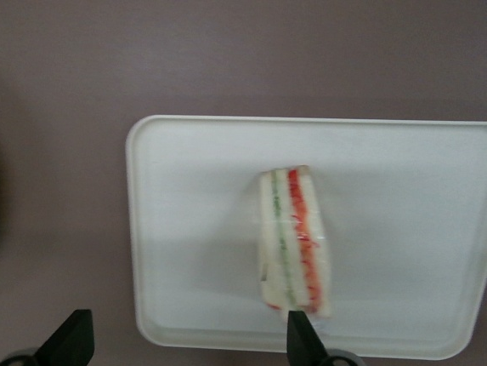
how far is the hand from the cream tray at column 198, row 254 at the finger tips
20.7 centimeters
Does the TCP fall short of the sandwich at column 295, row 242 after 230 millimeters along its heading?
no
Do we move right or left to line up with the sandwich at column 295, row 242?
right
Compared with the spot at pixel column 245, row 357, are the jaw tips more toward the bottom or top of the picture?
top
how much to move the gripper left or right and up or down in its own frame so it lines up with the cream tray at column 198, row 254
left 0.8 centimeters, then down 3.3 centimeters
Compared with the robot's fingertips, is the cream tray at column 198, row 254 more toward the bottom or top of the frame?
top
